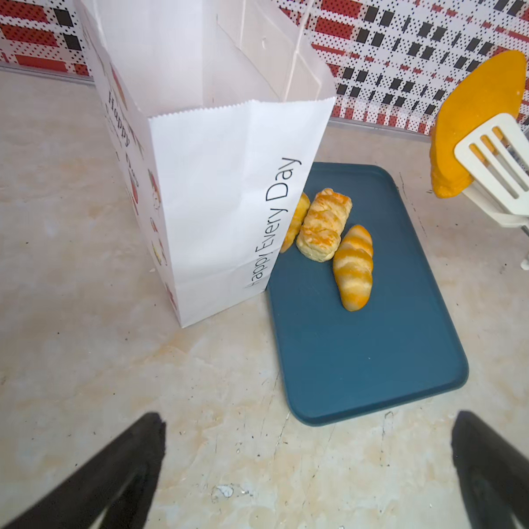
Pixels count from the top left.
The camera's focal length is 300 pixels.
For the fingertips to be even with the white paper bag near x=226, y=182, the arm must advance 0.13 metres.
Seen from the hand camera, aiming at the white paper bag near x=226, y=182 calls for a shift up.
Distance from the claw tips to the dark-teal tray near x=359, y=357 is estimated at 0.32 metres.
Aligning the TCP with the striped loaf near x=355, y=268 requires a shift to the right.
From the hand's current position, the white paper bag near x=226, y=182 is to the left.
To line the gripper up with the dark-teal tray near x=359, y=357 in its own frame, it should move 0.07 metres to the right and 0.20 metres down.
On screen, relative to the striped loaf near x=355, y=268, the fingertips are lower.
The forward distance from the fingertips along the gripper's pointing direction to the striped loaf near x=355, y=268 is 0.30 metres.
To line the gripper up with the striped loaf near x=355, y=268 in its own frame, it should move 0.07 metres to the right and 0.10 metres down.
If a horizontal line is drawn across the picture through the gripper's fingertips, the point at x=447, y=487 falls below it.
